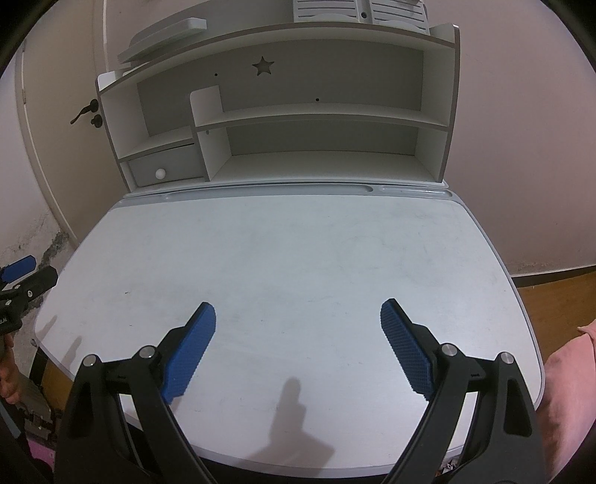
farther target (pixel (391, 285), pixel (253, 149)): pixel (253, 149)
pixel (387, 309) z-depth: 10.4 centimeters
distance between pixel (387, 309) and pixel (368, 120): 35.1 centimeters
viewer distance to pixel (421, 344): 7.3 centimeters
d(pixel (227, 383), pixel (426, 152)): 55.1 centimeters
